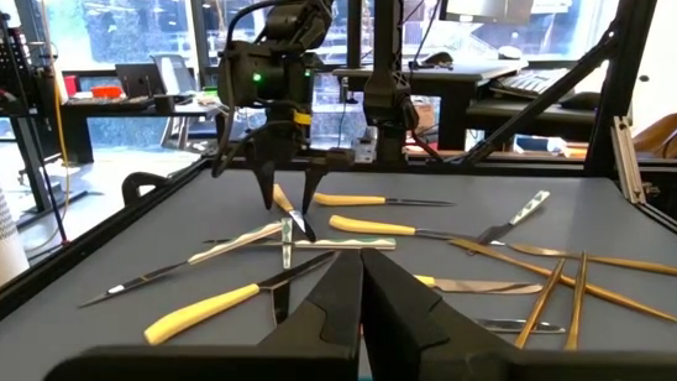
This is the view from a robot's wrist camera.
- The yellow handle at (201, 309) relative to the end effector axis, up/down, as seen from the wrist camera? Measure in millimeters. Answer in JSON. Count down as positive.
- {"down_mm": 164}
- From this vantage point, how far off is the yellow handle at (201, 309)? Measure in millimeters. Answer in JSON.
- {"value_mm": 358}
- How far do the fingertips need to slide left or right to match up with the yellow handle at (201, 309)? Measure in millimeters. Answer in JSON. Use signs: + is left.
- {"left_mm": 117}
